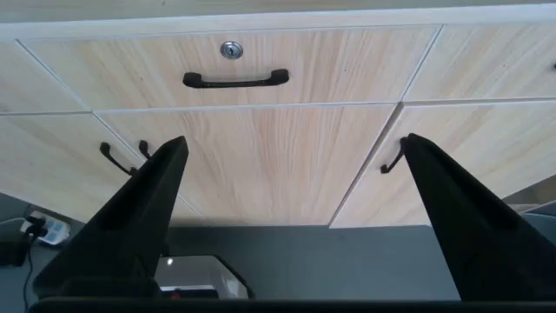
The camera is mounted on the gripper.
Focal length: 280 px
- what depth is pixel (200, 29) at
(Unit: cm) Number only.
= 29.6
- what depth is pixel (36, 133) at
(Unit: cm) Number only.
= 48.2
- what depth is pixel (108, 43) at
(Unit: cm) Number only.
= 30.9
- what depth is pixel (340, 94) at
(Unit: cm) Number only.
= 40.2
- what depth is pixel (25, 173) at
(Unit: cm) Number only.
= 65.1
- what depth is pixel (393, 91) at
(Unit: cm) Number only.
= 40.1
